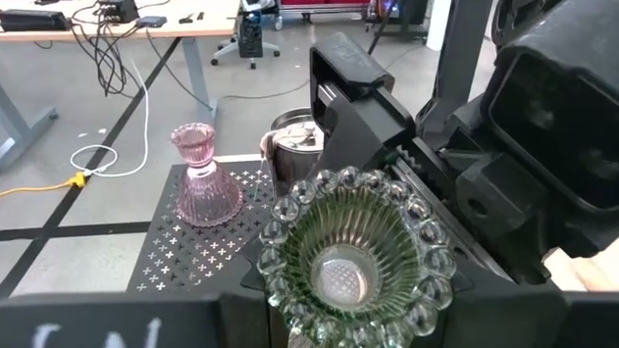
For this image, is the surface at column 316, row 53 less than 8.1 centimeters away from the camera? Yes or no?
no
